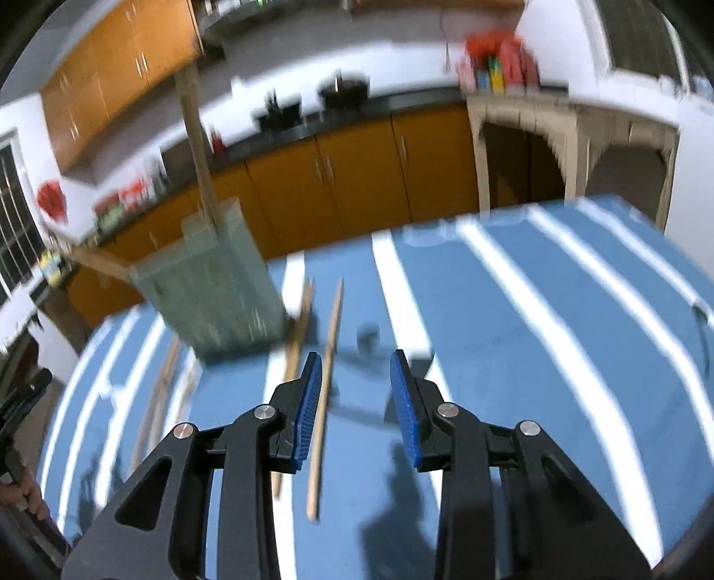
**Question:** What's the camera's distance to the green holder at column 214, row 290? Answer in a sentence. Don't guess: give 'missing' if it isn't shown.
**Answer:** The depth of the green holder at column 214, row 290 is 8.8 inches.

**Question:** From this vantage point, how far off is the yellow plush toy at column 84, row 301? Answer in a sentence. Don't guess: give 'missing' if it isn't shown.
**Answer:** missing

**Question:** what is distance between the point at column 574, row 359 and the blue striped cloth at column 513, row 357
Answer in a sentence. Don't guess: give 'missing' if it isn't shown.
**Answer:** The point at column 574, row 359 and the blue striped cloth at column 513, row 357 are 2.4 inches apart.

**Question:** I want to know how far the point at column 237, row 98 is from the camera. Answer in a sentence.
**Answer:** In this image, the depth of the point at column 237, row 98 is roughly 54.9 inches.

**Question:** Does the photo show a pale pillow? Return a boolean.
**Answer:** false

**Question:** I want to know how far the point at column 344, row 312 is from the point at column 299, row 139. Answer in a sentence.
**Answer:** Going straight from the point at column 344, row 312 to the point at column 299, row 139 covers 46.1 inches.

